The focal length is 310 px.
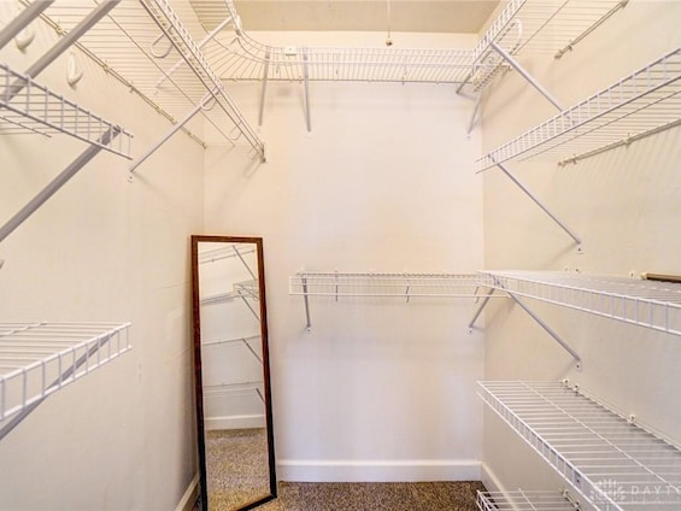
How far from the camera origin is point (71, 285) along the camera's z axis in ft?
2.95

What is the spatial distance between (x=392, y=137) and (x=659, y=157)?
47.5 inches

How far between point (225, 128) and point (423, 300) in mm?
1517

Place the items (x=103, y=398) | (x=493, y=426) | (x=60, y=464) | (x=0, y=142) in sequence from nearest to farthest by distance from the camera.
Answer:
(x=0, y=142), (x=60, y=464), (x=103, y=398), (x=493, y=426)

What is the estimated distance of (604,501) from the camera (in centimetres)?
66

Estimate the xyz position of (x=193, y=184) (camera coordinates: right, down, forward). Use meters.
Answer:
(-0.80, -0.38, 1.69)

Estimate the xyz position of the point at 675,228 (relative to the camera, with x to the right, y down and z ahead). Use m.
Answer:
(0.91, -0.07, 0.86)

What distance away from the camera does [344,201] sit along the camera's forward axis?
1.85m

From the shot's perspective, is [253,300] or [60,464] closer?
[60,464]

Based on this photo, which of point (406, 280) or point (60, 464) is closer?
point (60, 464)

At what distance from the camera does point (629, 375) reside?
0.99 metres

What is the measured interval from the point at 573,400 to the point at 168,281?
1.72 m

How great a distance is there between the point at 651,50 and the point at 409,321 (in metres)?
1.45

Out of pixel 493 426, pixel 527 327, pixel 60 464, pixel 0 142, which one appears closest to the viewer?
pixel 0 142

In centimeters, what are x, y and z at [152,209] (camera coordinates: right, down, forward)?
(-79, -19, 131)

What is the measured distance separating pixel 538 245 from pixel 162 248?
5.48 ft

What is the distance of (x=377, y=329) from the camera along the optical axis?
186 cm

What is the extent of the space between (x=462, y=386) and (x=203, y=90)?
214cm

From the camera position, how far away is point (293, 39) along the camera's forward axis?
6.06ft

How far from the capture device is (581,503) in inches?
43.7

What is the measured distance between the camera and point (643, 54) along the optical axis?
941mm

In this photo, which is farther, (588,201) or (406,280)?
(406,280)

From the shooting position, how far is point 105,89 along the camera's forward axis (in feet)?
3.36
